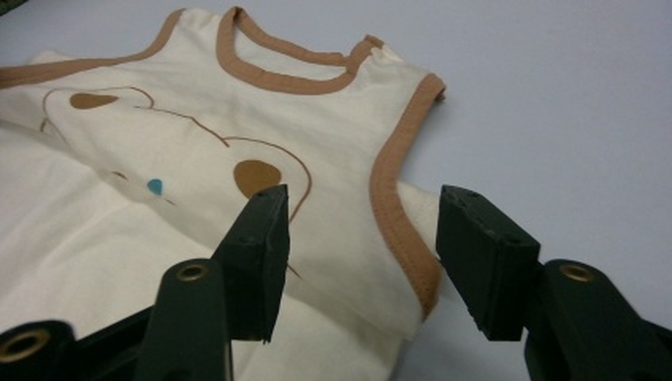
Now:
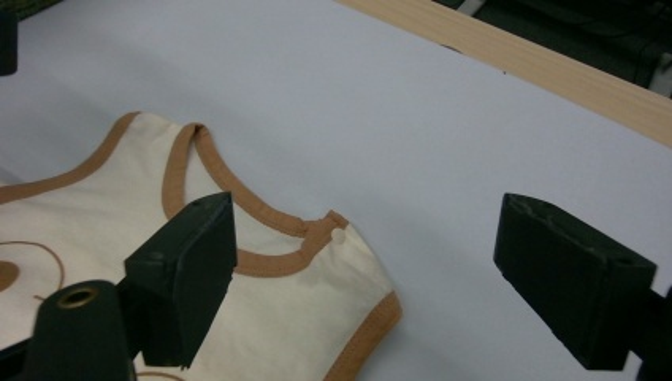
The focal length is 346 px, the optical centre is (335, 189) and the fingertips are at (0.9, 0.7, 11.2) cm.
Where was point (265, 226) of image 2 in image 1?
[312, 64]
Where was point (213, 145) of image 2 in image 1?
[252, 21]
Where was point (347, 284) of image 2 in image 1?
[394, 76]
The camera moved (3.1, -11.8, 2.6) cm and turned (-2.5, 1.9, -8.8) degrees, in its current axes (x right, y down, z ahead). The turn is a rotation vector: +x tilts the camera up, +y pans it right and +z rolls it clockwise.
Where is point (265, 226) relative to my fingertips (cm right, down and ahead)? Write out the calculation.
Match in image 1: (312, 64)
Lens distortion: small
With the camera's turn undone = (312, 64) rotated by (2.5, -1.9, 8.8) degrees = (321, 43)
Shift in y = 43 - 226 = -183 px
Pixels from centre = 43 - 189 = -146 px
Depth = (focal length × move down - pixels from centre × move ahead) / shift = (346 × (-11.8) - (-146) × 2.6) / (-183) = (-4082.8 - (-379.6)) / (-183) = -3703.2 / (-183) = 20.2 cm
Right of the camera = (x - centre x) × depth / focal length = (265 - 335) × 20.2 / 346 = -4.1 cm
Down from the camera = (y - centre y) × depth / focal length = (226 - 189) × 20.2 / 346 = 2.2 cm
Offset = (right, down, depth) - fingertips = (-4.1, 2.2, 20.2) - (0.9, 0.7, 11.2) = (-5.0, 1.5, 9.0) cm
Between the fingers? no
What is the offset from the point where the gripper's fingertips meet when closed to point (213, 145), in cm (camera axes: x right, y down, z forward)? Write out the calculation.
Match in image 1: (252, 21)
Lens distortion: small
With the camera's turn undone = (252, 21) rotated by (2.5, -1.9, 8.8) degrees = (267, -11)
Shift in y = -11 - 145 = -156 px
Pixels from centre = -11 - 189 = -200 px
Depth = (focal length × move down - pixels from centre × move ahead) / shift = (346 × (-11.8) - (-200) × 2.6) / (-156) = (-4082.8 - (-520)) / (-156) = -3562.8 / (-156) = 22.8 cm
Right of the camera = (x - centre x) × depth / focal length = (213 - 335) × 22.8 / 346 = -8.0 cm
Down from the camera = (y - centre y) × depth / focal length = (145 - 189) × 22.8 / 346 = -2.9 cm
Offset = (right, down, depth) - fingertips = (-8.0, -2.9, 22.8) - (0.9, 0.7, 11.2) = (-8.9, -3.6, 11.6) cm
Between the fingers? no
